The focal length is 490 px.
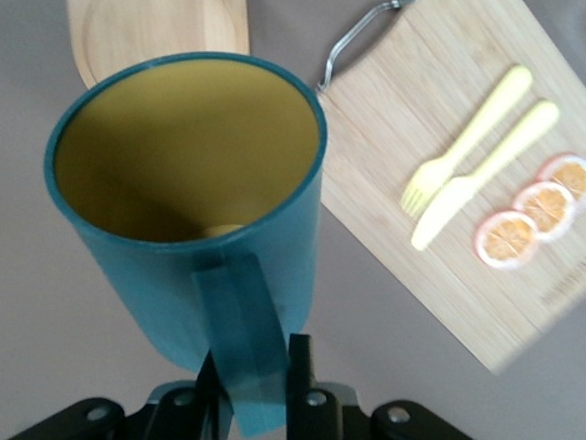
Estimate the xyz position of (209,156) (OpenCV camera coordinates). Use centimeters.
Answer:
(-3.3, -2.5, 19.1)

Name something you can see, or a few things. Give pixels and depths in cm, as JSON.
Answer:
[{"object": "cup", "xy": [188, 180], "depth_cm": 19.7}]

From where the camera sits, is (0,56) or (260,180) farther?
(0,56)

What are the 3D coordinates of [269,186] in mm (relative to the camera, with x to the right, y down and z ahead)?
(-9, -13, 193)

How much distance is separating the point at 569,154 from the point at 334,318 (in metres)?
0.27

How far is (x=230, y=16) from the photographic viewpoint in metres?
0.38

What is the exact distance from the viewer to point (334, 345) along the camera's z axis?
488 mm

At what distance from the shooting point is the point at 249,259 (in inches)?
4.88

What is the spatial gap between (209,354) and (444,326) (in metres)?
0.40

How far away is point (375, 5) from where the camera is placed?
0.40m

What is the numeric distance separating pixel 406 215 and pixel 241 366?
0.34 metres

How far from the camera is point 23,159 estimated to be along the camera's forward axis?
1.310 ft

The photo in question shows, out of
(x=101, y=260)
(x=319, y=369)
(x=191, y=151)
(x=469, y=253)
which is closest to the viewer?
(x=101, y=260)

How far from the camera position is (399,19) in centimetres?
38.8

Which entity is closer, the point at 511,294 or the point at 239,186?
the point at 239,186

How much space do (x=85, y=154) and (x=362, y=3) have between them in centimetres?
31.7

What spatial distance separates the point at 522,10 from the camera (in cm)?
39.9

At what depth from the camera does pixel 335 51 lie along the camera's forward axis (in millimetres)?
402
